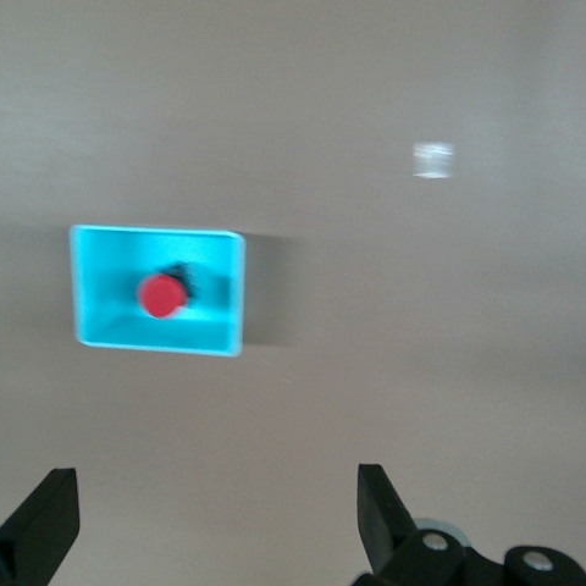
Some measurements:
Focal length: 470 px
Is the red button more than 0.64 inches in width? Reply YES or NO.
YES

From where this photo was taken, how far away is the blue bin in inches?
17.4

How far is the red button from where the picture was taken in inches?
15.8

